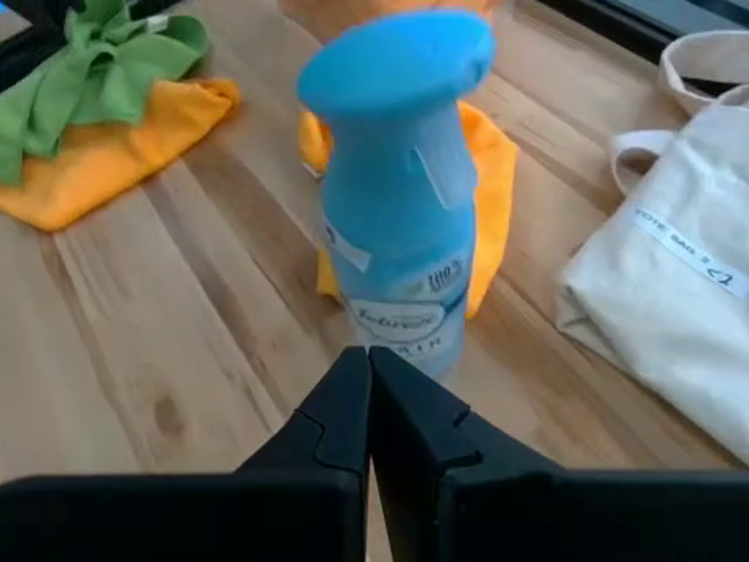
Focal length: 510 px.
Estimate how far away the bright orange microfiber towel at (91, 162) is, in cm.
46.6
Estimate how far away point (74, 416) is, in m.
0.358
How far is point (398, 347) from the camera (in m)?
0.230
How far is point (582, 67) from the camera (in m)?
0.427
